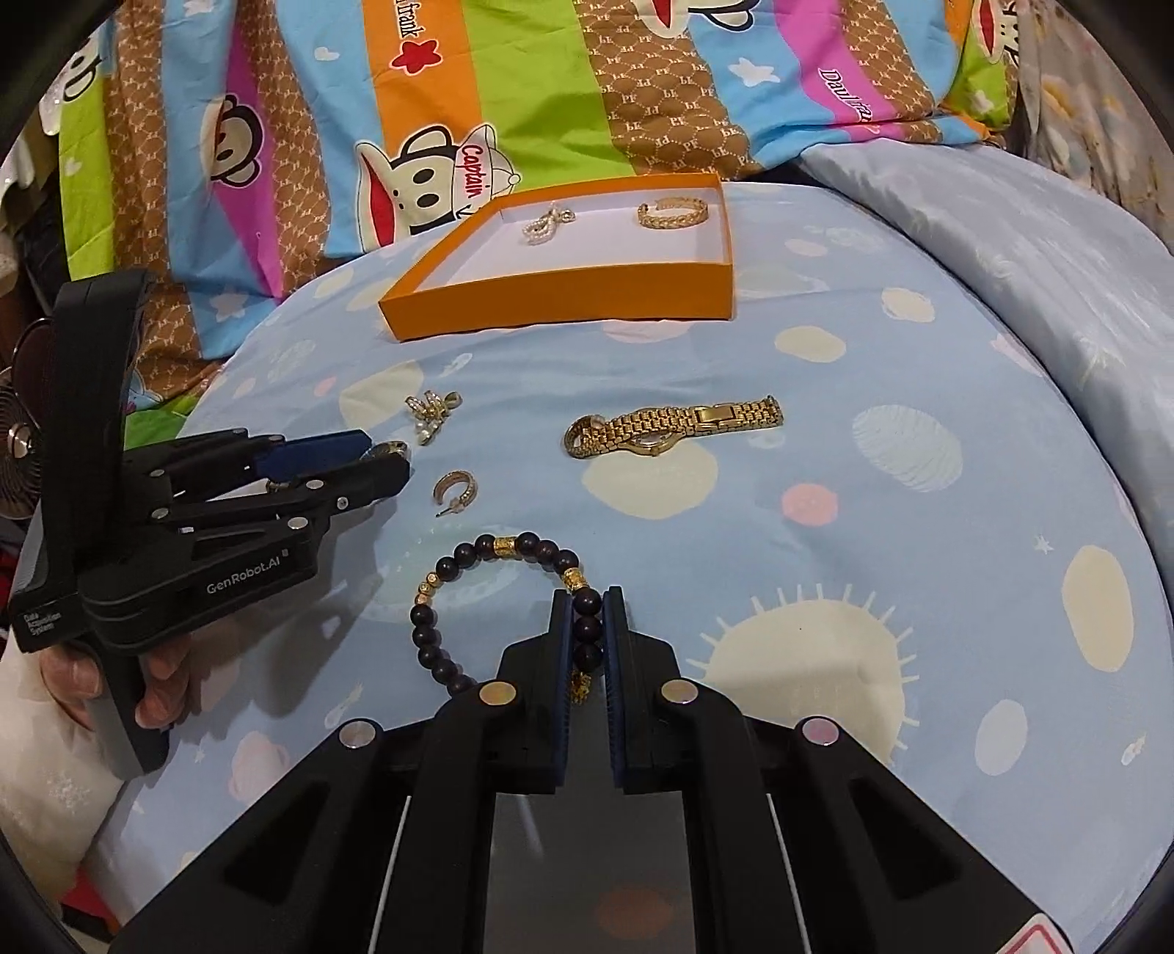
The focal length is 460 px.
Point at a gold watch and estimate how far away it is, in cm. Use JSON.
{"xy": [661, 429], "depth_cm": 17.0}
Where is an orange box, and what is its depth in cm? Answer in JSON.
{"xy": [558, 297], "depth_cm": 22.0}
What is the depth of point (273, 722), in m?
0.127
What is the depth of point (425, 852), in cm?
4.3
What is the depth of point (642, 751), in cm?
6.8
